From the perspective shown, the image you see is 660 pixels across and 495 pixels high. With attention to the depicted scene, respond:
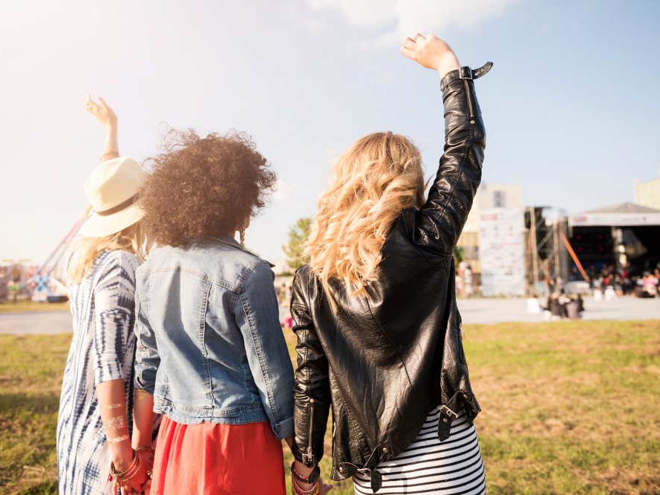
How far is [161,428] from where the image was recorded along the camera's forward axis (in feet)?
5.43

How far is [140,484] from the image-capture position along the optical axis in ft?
5.56

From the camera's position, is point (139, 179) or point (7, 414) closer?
point (139, 179)

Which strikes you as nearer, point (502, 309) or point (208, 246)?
point (208, 246)

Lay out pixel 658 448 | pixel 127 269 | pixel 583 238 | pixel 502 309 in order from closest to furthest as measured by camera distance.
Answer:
1. pixel 127 269
2. pixel 658 448
3. pixel 502 309
4. pixel 583 238

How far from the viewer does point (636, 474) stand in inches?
128

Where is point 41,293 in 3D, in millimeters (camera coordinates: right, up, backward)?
(-18494, -2953, -29097)

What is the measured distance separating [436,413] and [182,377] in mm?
875

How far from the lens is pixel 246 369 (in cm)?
155

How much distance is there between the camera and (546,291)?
83.5ft

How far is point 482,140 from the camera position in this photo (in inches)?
57.9

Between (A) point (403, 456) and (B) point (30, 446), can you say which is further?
(B) point (30, 446)

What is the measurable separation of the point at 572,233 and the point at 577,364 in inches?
947

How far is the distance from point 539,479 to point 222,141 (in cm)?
325

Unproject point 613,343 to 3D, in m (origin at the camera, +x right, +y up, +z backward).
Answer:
(5.71, -1.93, -8.93)

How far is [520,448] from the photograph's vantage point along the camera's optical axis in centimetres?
383

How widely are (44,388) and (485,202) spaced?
59365 millimetres

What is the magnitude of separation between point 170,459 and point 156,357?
37 cm

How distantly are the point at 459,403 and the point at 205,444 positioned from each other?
83cm

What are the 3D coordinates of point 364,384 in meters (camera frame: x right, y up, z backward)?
(0.11, -0.45, -1.46)

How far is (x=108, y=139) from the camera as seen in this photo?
246 cm

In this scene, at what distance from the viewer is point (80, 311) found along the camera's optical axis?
6.05 ft

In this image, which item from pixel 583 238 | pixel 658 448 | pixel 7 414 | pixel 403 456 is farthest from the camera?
pixel 583 238
